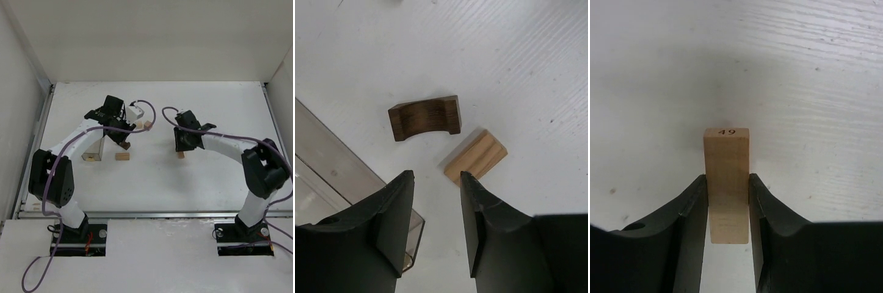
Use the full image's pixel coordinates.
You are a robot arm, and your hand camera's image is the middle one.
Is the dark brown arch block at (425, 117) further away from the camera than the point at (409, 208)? yes
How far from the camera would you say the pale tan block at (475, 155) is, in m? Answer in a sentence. In this image, the depth of the pale tan block at (475, 155) is roughly 0.226 m.
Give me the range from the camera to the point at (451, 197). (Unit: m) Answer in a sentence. The point at (451, 197) appears at a camera distance of 0.261 m.
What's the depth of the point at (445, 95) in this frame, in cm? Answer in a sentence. The distance between the lens and the point at (445, 95) is 22.5 cm.
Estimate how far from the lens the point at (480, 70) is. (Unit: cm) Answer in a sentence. The camera is separated from the point at (480, 70) by 21.4 cm.
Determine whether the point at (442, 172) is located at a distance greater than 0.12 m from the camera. yes
